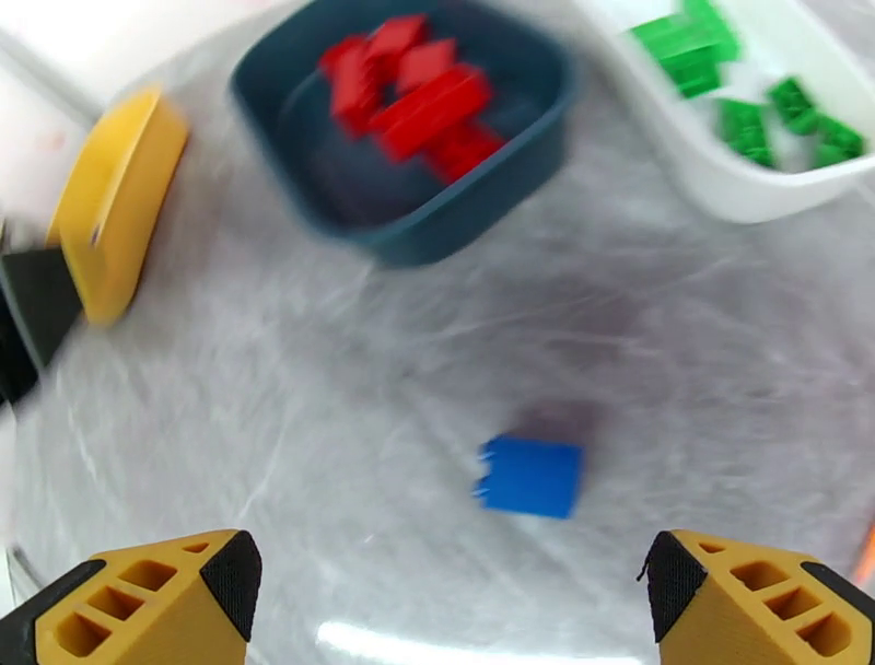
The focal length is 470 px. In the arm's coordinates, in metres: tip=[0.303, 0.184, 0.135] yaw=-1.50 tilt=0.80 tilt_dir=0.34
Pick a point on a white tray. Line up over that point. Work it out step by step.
White tray: at (711, 186)
Going straight down, the gripper lands at: (520, 518)
Gap right in the picture ≈ 0.105 m
Gap up in the picture ≈ 0.143 m
Picture right, in the arm's axes = (cos(yaw), sin(yaw)) = (cos(-1.50), sin(-1.50)) = (0.071, -0.997)
Picture up, in the arm's axes = (-sin(yaw), cos(yaw)) = (0.997, 0.071)
Move = gap right × picture right + gap up × picture up = 0.105 × (0.071, -0.997) + 0.143 × (0.997, 0.071) = (0.150, -0.095) m
Target = tip + move = (0.303, 0.184) + (0.150, -0.095) = (0.453, 0.089) m
Length of the move = √(0.150² + (-0.095)²) = 0.178 m
Lined up before moving (within 0.02 m)? 0.178 ≥ 0.02, so no
